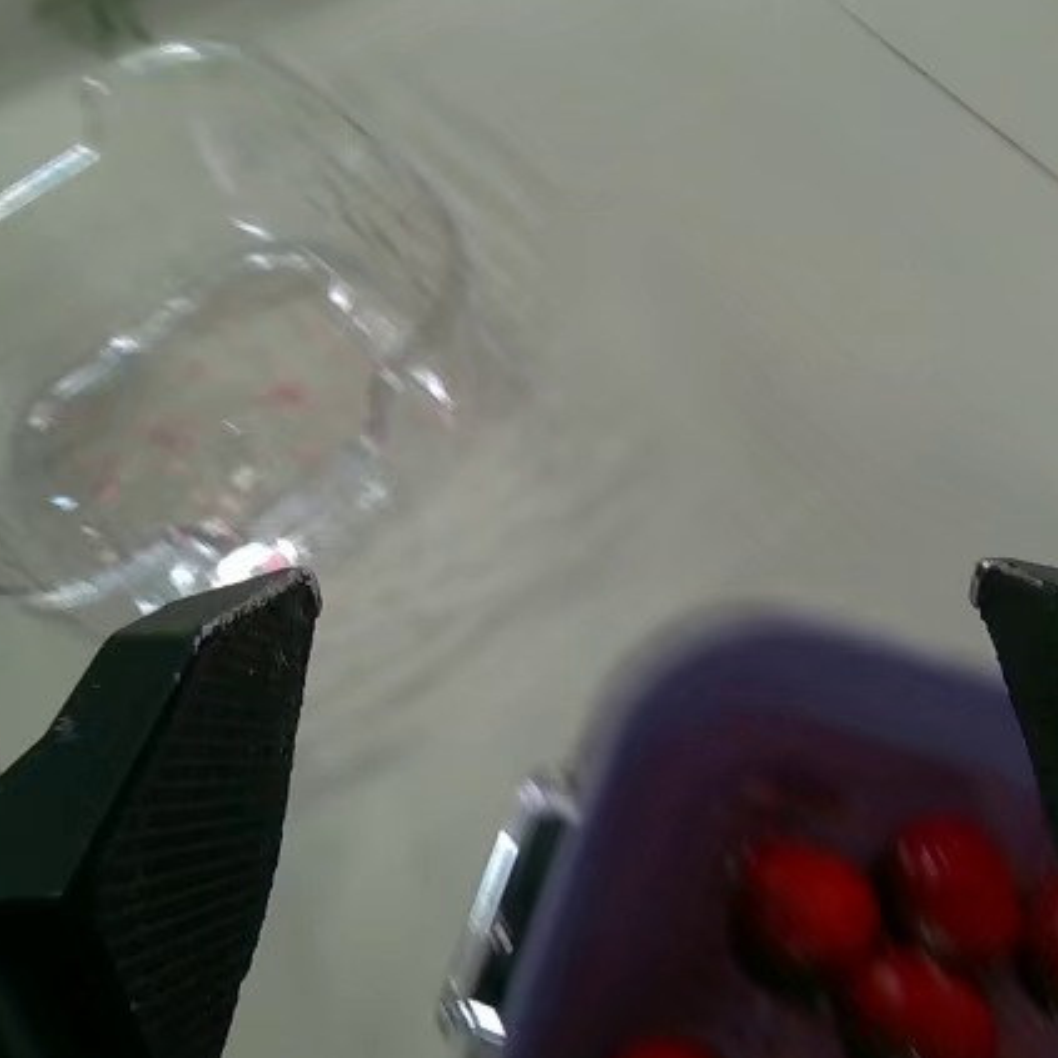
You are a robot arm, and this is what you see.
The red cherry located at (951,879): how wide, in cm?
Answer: 2.5 cm
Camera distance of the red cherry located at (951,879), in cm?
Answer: 20.4 cm
